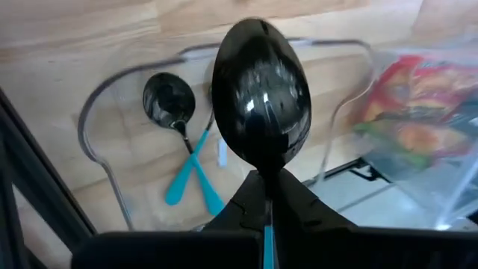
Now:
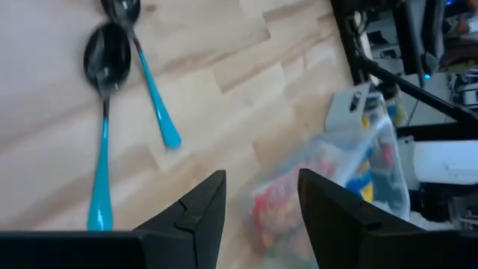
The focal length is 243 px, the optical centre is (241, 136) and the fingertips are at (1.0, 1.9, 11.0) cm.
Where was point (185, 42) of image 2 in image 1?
out of view
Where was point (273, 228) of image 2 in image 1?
[401, 98]
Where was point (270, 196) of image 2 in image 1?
[423, 61]
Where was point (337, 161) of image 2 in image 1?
out of view
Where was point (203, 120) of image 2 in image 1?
out of view
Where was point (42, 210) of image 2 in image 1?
out of view
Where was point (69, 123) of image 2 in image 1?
out of view
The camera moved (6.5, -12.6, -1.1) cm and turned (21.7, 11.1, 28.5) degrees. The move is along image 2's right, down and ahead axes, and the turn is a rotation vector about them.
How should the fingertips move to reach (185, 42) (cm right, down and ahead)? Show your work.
In image 1: out of view, so can't triangulate
Estimated depth ≈ 30.1 cm
Right of the camera = (x - centre x) · depth / focal length = (185 - 241) · 30.1 / 243 = -6.9 cm
Down from the camera = (y - centre y) · depth / focal length = (42 - 136) · 30.1 / 243 = -11.6 cm
Offset = (right, down, depth) - fingertips = (-6.9, -11.6, 30.1) - (1.0, 1.9, 11.0) = (-7.9, -13.5, 19.1) cm
If I closed now, would that point be between the fingertips? no
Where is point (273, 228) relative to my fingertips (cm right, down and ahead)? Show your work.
In image 1: (401, 98)
Lens distortion: small
Without the rotation = (401, 98) rotated by (-21.7, -11.1, -28.5) degrees = (326, 134)
Parallax in y = 134 - 228 = -94 px
Pixels from centre = 134 - 136 = -2 px
Depth = (focal length · move down - pixels from centre · move ahead) / parallax = (243 · (-12.6) - (-2) · (-1.1)) / (-94) = (-3061.8 - 2.2) / (-94) = -3064 / (-94) = 32.6 cm
Right of the camera = (x - centre x) · depth / focal length = (273 - 241) · 32.6 / 243 = 4.3 cm
Down from the camera = (y - centre y) · depth / focal length = (228 - 136) · 32.6 / 243 = 12.3 cm
Offset = (right, down, depth) - fingertips = (4.3, 12.3, 32.6) - (1.0, 1.9, 11.0) = (3.3, 10.4, 21.6) cm
If I closed now, would that point be between the fingertips? no
